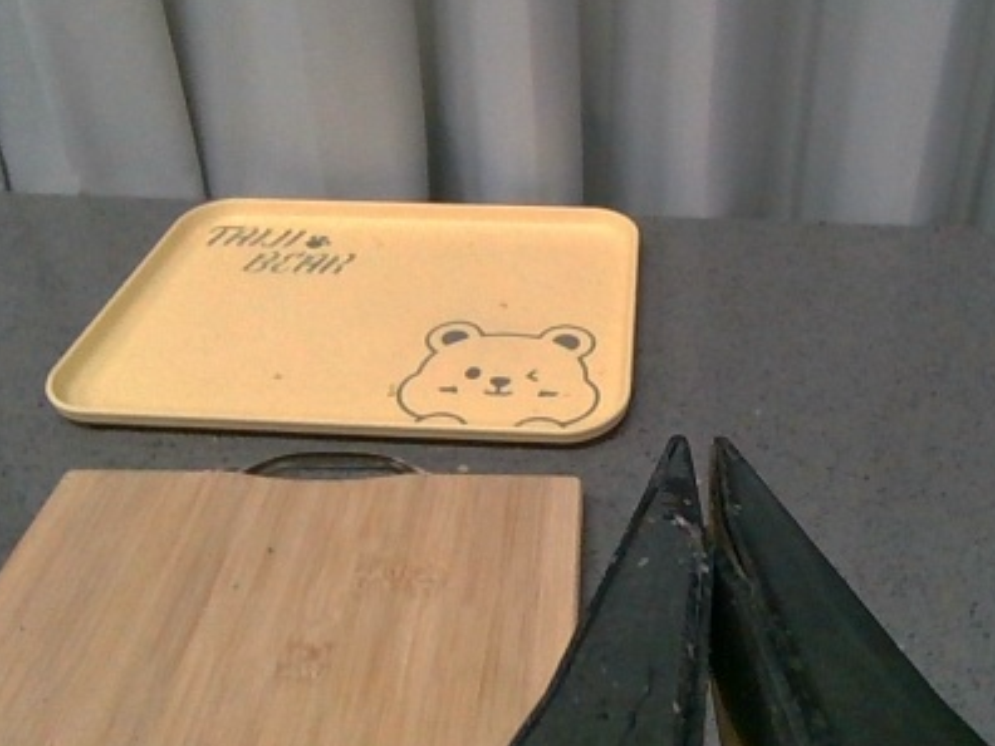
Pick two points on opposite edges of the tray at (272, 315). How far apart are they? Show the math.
Physical size ≈ 31.4 cm
Edges: (101, 311), (631, 326)
Size in pixels = √((631 − 101)² + (326 − 311)²) = 530 px
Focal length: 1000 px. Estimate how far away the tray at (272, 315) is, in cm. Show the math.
Depth = focal length × physical size / size in pixels = 1000 × 31.4 / 530 = 59.2 cm
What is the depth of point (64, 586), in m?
0.406
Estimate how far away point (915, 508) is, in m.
0.464
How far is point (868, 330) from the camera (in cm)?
59.2
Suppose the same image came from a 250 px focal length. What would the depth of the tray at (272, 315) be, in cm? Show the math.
Depth = focal length × physical size / size in pixels = 250 × 31.4 / 530 = 14.8 cm
